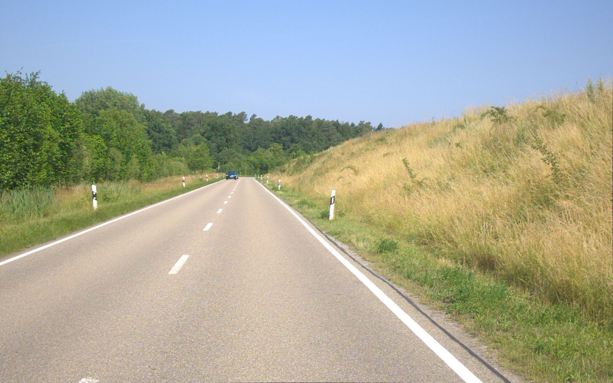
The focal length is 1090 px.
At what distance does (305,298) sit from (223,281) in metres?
2.12

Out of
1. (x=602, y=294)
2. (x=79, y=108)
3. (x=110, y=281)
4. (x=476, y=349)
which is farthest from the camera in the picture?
(x=79, y=108)

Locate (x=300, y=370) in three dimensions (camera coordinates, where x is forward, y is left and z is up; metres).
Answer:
(8.51, 0.03, -1.41)

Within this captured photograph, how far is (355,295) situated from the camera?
1365 cm

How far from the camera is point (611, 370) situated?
856 centimetres

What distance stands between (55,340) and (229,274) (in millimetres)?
6390

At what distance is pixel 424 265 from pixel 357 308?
5.64 meters

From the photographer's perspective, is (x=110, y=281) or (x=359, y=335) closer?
(x=359, y=335)

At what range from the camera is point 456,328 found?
441 inches

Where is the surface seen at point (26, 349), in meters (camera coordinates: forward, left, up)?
(9.35, 2.38, -1.37)

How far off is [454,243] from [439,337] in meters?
12.5

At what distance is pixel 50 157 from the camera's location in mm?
62463

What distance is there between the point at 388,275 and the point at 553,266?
313cm

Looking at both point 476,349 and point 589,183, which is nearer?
point 476,349

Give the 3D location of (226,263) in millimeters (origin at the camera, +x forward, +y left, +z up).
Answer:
(18143, 1295, -1246)

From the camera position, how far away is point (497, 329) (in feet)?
35.1

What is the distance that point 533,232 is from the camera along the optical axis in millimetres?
16370

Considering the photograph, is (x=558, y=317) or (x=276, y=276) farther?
(x=276, y=276)

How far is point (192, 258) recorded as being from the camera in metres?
18.7

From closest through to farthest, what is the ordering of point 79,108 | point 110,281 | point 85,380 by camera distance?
point 85,380 < point 110,281 < point 79,108

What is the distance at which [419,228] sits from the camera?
26257mm

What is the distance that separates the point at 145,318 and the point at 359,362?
3.13 m

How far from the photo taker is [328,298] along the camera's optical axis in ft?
43.8
